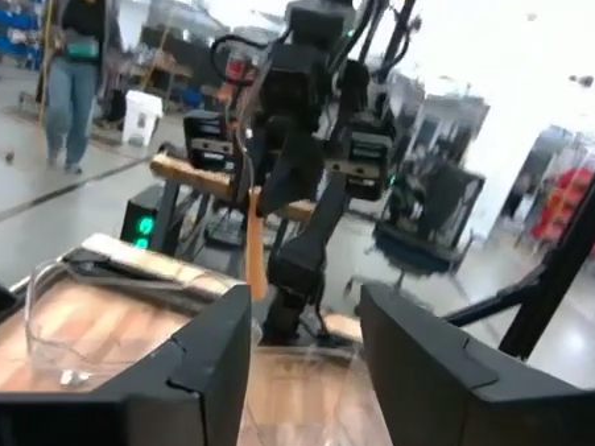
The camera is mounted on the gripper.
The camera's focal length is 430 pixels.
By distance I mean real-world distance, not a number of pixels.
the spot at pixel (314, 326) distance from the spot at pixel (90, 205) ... 3010 millimeters
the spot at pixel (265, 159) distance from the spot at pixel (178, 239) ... 2085 millimeters
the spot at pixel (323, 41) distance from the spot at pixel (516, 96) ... 5204 millimeters
